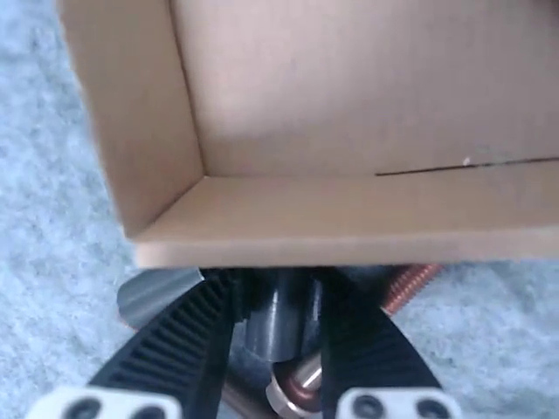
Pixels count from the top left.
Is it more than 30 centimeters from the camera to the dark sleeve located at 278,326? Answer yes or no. No
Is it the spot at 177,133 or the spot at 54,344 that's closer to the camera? spot at 177,133
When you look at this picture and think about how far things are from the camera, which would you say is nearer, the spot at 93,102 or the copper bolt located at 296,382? spot at 93,102
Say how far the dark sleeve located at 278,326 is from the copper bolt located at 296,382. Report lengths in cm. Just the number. 3.2
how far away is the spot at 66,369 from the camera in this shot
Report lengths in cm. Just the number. 18.5
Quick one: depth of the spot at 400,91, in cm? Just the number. 12.1
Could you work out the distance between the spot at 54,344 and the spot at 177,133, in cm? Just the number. 12.5
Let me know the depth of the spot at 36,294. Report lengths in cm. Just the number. 18.0
